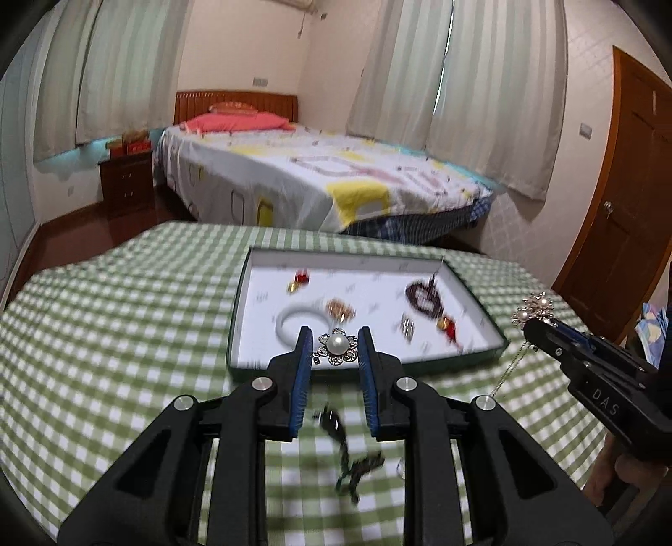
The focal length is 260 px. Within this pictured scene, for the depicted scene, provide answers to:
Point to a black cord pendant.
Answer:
(336, 424)

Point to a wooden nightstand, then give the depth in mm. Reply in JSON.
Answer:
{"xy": [126, 184], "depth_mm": 1405}

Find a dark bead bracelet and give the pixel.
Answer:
[424,297]

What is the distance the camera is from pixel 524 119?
1089 millimetres

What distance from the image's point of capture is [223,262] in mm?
405

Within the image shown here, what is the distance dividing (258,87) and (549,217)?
284.6 cm

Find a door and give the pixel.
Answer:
[631,202]

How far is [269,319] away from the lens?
30.3 cm

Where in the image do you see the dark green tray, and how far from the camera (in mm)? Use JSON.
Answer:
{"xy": [461, 361], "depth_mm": 263}

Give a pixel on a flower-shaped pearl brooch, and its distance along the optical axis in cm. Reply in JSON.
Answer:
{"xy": [337, 345], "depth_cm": 12.8}

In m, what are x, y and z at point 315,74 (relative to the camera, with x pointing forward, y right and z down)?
(2.200, -0.221, -2.120)

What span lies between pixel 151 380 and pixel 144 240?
35.6 cm

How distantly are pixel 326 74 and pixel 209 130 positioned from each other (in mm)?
1421

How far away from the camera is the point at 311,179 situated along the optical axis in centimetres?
60.0

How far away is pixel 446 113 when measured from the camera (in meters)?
1.458

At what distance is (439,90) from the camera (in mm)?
1454

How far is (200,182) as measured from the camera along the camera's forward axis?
104.7 centimetres

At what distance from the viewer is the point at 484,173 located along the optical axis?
1.401 meters

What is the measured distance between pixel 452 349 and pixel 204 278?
0.359m

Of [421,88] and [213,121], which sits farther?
[213,121]

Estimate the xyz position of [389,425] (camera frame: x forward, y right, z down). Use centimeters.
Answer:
(6.5, 1.5, 4.5)

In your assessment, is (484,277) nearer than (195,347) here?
No
